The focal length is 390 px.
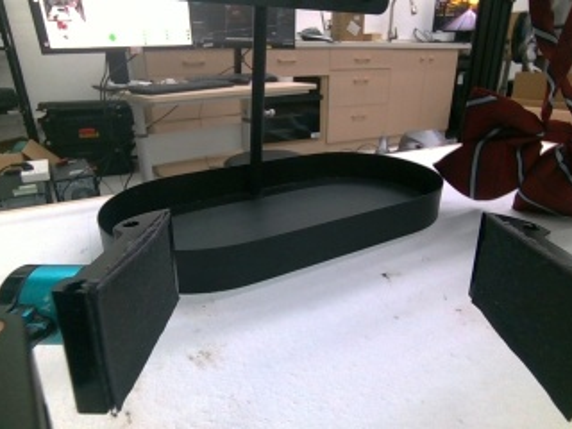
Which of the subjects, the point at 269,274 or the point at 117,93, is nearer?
the point at 269,274

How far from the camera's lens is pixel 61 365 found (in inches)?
7.25

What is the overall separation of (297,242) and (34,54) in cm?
303.4

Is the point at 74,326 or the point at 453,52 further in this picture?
the point at 453,52

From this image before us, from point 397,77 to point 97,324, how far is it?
2.910 meters

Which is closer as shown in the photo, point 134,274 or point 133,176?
point 134,274

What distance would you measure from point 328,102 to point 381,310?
240.2 centimetres

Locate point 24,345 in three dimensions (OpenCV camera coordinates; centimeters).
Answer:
(-3.7, 1.8, 5.4)

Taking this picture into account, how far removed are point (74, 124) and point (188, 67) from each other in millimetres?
841

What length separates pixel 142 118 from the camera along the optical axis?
1697 mm

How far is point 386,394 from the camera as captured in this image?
0.168 meters

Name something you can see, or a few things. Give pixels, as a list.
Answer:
- tray [308, 224]

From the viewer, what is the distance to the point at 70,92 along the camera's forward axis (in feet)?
8.910

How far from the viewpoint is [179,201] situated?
0.361 m

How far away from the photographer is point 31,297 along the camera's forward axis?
0.075 metres

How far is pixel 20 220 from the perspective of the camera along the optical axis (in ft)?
1.141

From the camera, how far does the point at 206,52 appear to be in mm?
2431

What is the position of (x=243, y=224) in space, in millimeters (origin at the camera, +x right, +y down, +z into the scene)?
(-36, 9, 336)
